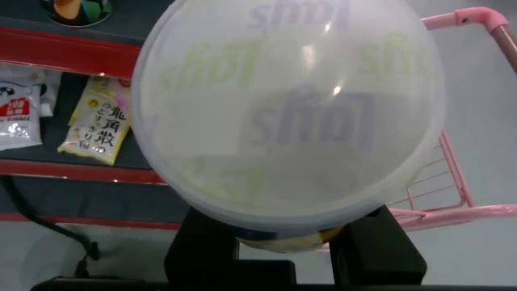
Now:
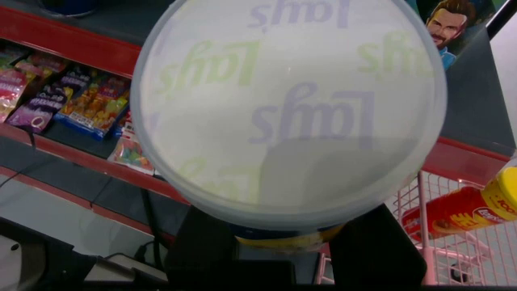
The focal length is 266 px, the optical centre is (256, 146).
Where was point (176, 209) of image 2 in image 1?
[50, 188]
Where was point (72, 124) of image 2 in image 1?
out of view
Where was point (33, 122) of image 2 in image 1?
out of view
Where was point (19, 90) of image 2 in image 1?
out of view
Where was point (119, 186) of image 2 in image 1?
out of view
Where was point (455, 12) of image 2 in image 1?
out of view
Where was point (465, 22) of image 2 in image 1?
out of view
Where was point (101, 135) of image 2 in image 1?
out of view
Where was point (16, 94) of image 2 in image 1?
out of view
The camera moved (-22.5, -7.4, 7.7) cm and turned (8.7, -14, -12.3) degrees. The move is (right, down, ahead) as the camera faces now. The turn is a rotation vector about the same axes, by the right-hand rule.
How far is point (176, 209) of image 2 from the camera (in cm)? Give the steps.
Same point in image 1: (50, 188)
Lens distortion: small
Corrected for the turn = (50, 188) rotated by (-8.7, 14, 12.3) degrees = (128, 188)
Disparity in x = 128 − 176 = -48 px
Pixels from centre = 128 − 256 = -128 px
Depth = (focal length × move right − pixels from centre × move ahead) ÷ disparity = (266 × (-22.5) − (-128) × 7.7) ÷ (-48) = (-5985 − (-985.6)) ÷ (-48) = -4999.4 ÷ (-48) = 104.2 cm
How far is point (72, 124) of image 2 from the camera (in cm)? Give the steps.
Same point in image 1: out of view, so can't triangulate
Depth ≈ 70.3 cm
